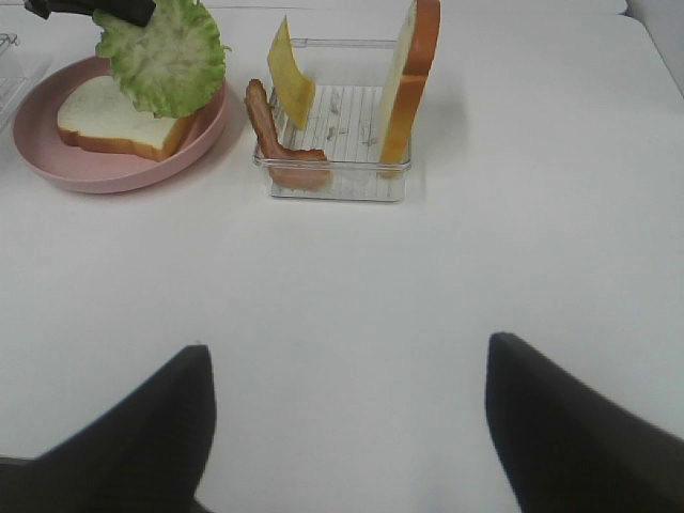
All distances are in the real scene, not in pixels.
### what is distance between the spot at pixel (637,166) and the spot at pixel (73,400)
501 millimeters

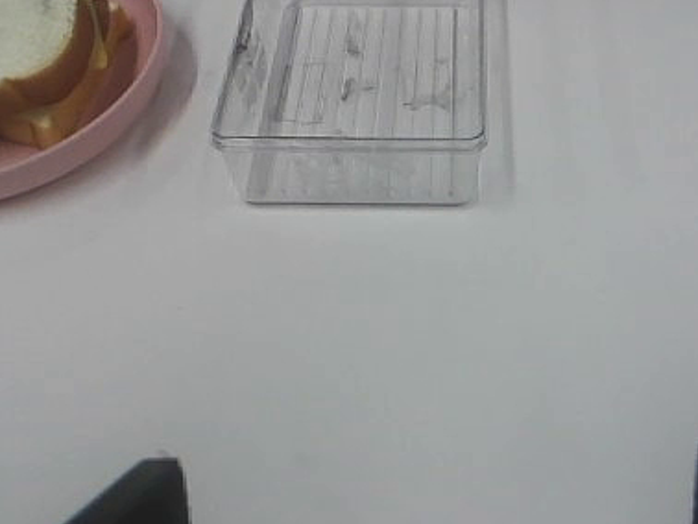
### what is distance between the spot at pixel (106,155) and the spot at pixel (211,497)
217 millimeters

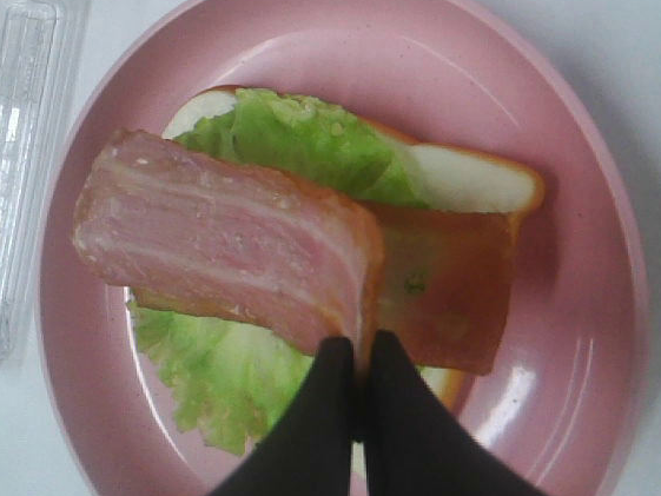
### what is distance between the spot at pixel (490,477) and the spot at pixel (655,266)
123 millimeters

